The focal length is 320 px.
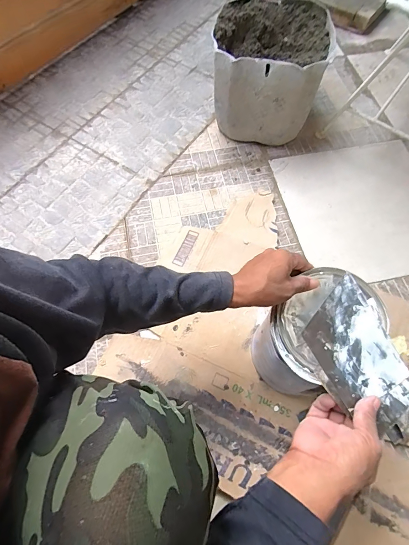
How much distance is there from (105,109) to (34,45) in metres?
0.314

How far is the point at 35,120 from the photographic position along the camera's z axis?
38.68 inches

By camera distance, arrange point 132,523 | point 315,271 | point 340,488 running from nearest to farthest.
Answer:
point 132,523 < point 340,488 < point 315,271

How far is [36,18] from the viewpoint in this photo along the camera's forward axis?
98.3 cm

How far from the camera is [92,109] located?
999 mm

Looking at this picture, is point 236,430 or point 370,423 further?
point 236,430

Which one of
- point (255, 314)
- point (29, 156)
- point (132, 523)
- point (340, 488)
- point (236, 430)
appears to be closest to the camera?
point (132, 523)

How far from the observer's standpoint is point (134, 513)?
174 mm

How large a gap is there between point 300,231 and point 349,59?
0.826m

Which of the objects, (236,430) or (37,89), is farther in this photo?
(37,89)

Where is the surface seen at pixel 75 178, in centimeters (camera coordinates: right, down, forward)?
(-35.4, -25.8, 87.1)

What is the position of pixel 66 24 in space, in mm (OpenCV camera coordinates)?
(-475, -853, 1080)

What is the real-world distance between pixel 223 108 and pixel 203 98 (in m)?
0.215

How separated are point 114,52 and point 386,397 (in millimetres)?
1335

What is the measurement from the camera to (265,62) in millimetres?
715

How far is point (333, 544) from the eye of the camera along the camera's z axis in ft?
1.663

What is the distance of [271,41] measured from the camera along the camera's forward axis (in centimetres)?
86.1

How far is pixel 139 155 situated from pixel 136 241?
0.288 meters

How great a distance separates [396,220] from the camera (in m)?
0.779

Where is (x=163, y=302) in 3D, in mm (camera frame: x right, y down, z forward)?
(-51, 37, 400)

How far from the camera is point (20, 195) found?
83.9 centimetres

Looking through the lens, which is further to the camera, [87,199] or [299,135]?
[299,135]

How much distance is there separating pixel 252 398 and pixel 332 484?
0.333 meters
